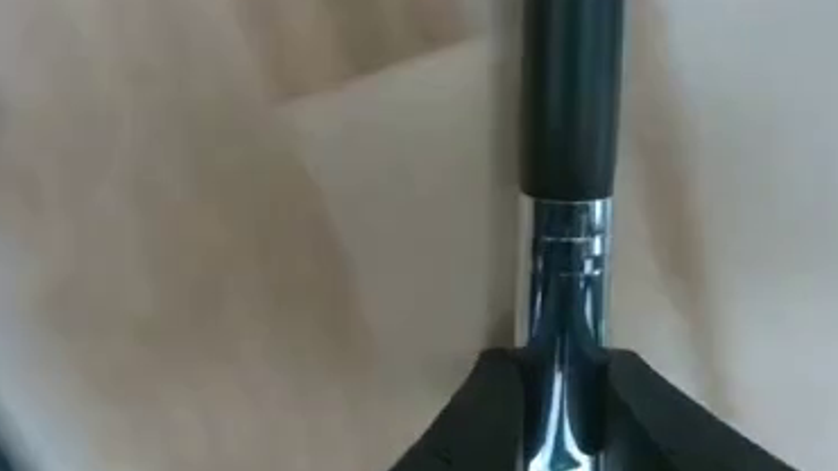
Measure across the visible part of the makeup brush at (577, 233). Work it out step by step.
Real span ≈ 1.2 cm
Opposite edges: (525, 233), (611, 234)
Span in the image = √((611 − 525)² + (234 − 233)²) = 86 px
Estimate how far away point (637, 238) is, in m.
0.107
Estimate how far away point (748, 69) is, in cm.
10.1
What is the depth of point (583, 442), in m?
0.102
